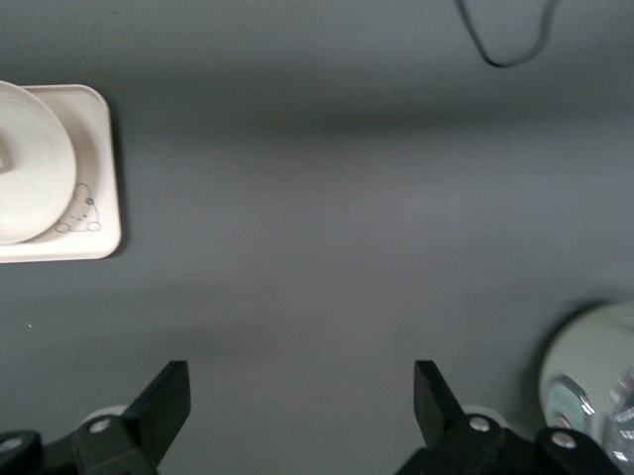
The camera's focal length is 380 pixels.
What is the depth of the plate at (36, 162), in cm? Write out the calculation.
Real size ≈ 17.1 cm
Edges: (38, 98), (38, 235)
Size in the image = 235 − 98 = 137 px
Distance from the camera = focal length × real size ÷ size in the image = 380 × 17.1 ÷ 137 = 47.4 cm
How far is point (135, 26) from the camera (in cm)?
48.2
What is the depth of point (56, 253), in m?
0.506
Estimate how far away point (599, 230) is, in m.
0.542
